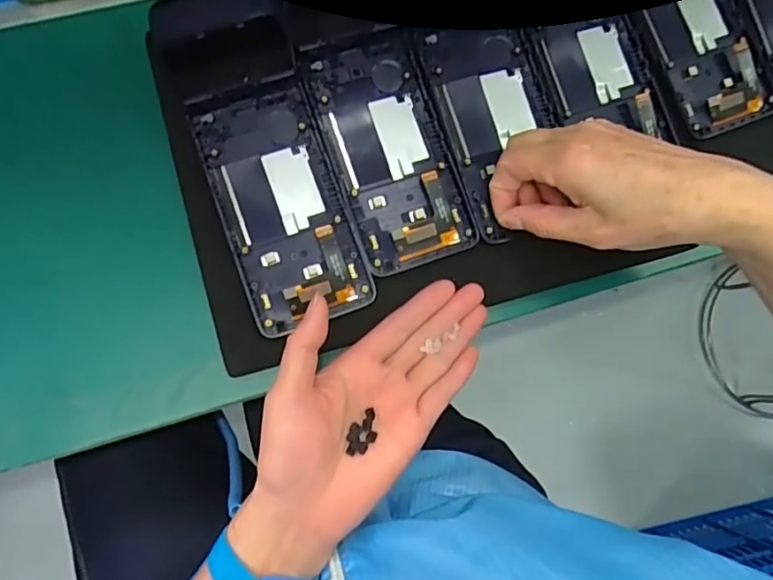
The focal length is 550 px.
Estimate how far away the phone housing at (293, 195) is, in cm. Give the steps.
Edges: (259, 91), (338, 317)
Physical size ≈ 15.8 cm
Size in the image = sqrt((338 - 259)^2 + (317 - 91)^2) = 239 px
Depth = focal length * physical size / size in the image = 550 * 15.8 / 239 = 36.4 cm
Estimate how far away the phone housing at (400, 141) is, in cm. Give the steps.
Edges: (350, 48), (426, 263)
Physical size ≈ 15.7 cm
Size in the image = sqrt((426 - 350)^2 + (263 - 48)^2) = 228 px
Depth = focal length * physical size / size in the image = 550 * 15.7 / 228 = 37.9 cm
